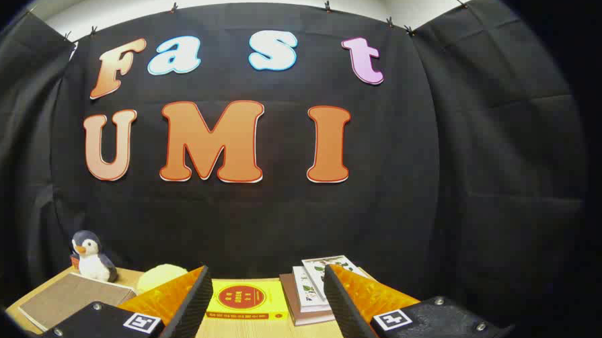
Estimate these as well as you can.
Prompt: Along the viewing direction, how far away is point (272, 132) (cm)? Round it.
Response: 74cm

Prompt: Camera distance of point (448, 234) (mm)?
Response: 792mm

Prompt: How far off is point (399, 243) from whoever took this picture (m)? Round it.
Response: 0.83m

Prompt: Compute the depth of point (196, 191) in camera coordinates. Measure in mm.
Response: 676mm

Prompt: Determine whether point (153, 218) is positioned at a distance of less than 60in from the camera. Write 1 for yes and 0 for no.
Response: 1

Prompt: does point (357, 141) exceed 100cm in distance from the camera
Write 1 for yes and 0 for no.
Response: 0

